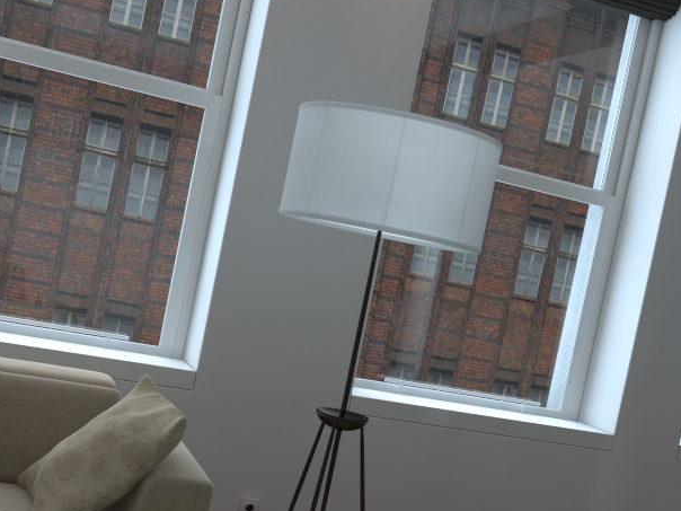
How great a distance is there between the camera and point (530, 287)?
5001mm

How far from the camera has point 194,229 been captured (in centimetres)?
443

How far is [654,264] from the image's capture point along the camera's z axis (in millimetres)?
4835

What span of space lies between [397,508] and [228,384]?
3.25 ft

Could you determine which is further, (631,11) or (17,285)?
(631,11)

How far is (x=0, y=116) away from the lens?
13.6 ft

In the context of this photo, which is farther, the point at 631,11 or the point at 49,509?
the point at 631,11

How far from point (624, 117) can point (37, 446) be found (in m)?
3.42

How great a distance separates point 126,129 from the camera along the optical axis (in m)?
4.32

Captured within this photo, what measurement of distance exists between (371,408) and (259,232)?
0.93 metres

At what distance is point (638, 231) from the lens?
4.98 m

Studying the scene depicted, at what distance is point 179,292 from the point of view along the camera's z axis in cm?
442

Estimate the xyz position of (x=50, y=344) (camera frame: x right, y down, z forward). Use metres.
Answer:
(-1.18, 0.36, 4.07)

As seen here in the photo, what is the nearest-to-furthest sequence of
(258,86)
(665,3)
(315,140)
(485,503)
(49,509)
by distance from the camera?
(49,509)
(315,140)
(258,86)
(485,503)
(665,3)

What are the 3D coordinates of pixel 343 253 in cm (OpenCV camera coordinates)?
(1, -1, 431)

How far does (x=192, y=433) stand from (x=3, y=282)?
39.6 inches

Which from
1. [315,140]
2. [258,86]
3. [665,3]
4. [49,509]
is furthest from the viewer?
[665,3]

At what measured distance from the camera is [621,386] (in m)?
4.85

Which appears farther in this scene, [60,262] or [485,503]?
[485,503]

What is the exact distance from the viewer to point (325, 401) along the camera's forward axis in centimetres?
433

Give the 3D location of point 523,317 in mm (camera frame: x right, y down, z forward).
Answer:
(921, 312, 5000)

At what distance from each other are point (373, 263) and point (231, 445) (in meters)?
1.26

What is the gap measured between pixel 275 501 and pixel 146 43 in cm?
205
